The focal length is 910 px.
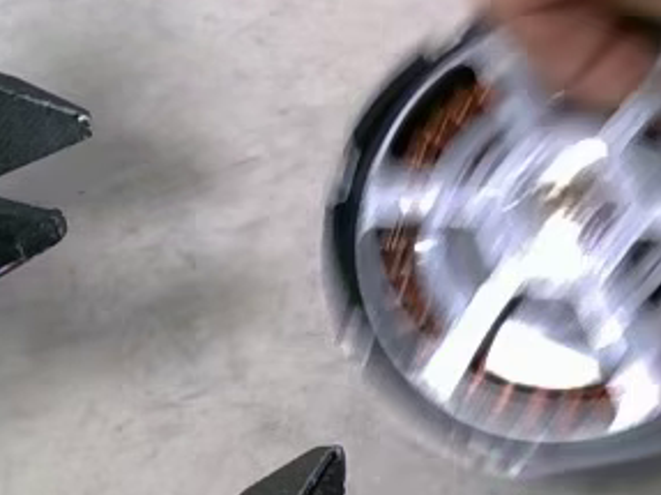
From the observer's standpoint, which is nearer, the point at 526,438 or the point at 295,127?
the point at 526,438

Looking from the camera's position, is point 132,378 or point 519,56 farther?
point 132,378

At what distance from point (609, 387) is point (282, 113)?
0.130 m

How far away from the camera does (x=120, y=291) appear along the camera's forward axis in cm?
22.3

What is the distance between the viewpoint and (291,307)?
0.207 m

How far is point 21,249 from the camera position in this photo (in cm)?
17.5

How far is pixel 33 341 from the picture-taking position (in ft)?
0.729

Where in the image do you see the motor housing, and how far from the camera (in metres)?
(572, 270), 0.149 metres

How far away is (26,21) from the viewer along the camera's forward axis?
29.4cm

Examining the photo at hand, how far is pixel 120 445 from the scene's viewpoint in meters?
0.198

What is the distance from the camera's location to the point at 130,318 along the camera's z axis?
218 mm

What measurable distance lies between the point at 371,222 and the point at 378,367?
0.027 meters

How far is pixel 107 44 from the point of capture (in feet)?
0.914

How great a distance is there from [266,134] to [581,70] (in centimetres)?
10.4

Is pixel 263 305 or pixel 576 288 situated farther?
pixel 263 305

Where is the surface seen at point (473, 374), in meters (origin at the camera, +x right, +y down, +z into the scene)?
(0.024, 0.021, 0.150)

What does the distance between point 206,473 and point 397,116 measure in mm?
82

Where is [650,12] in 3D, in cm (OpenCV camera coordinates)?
(5.5, -4.1, 15.5)
